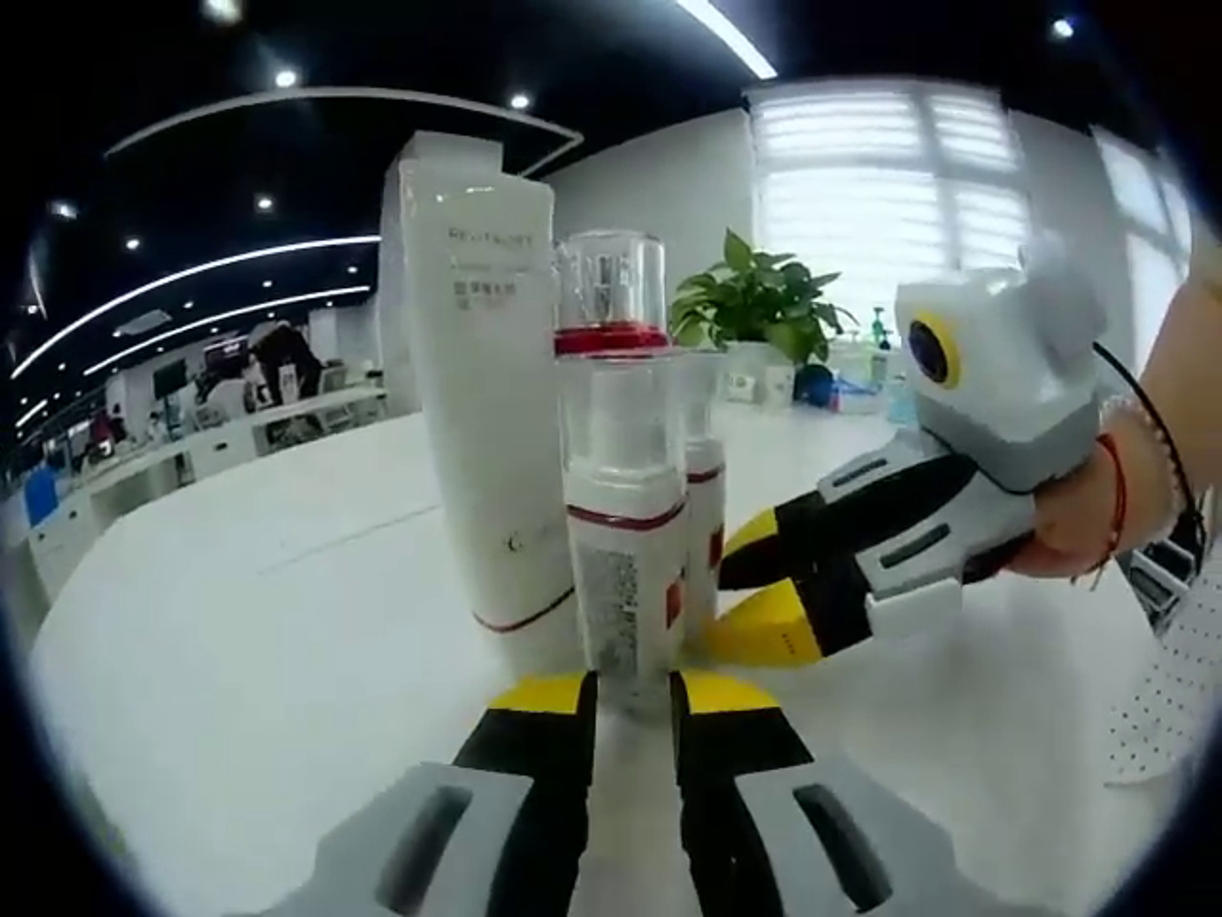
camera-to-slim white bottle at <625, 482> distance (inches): 4
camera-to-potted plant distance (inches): 29
